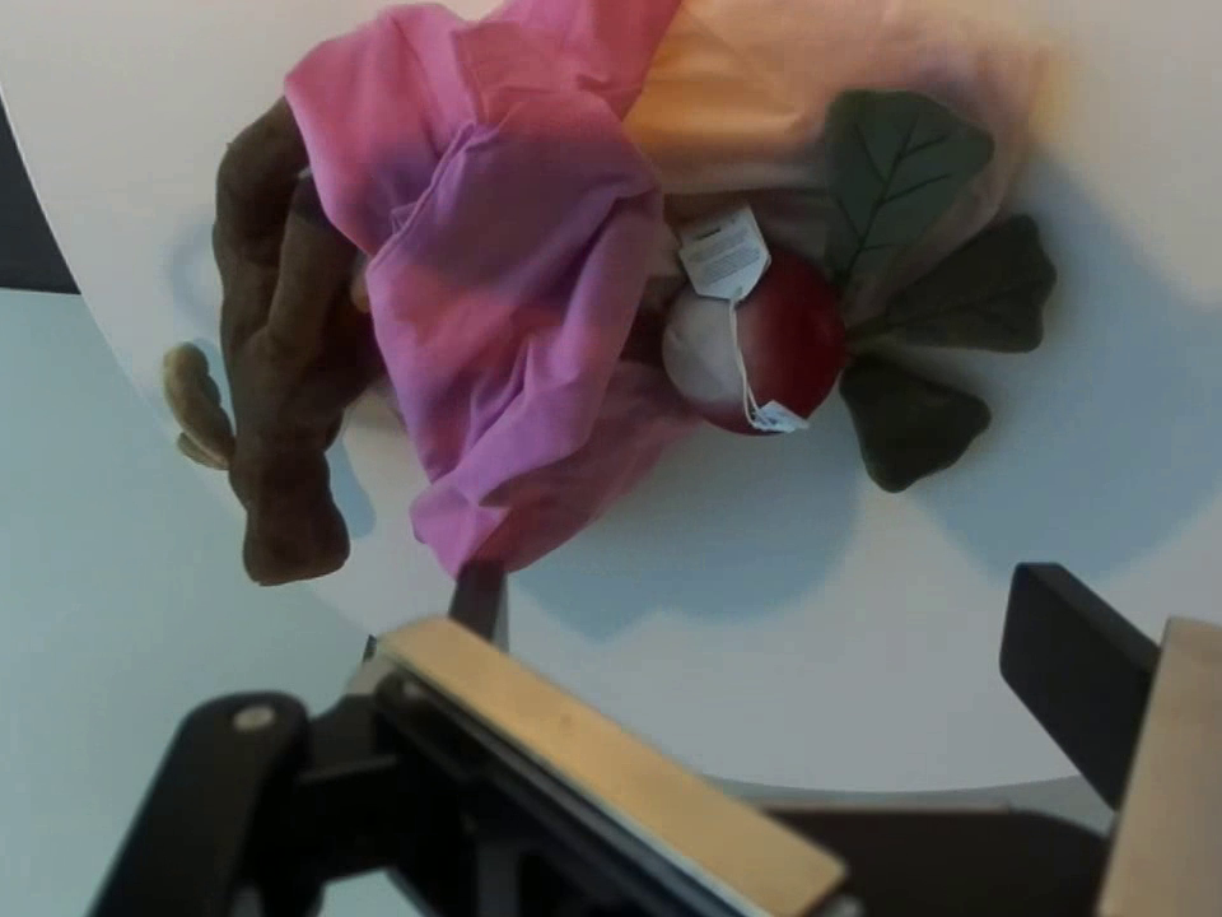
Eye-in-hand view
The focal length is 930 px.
Query: Would turning the camera right swing it toward or away from the brown plush toy?
Result: away from
Query: A person facing toward the camera: which side of the brown plush toy is the white tag at (724, 252) on for them, left or right?
Result: left
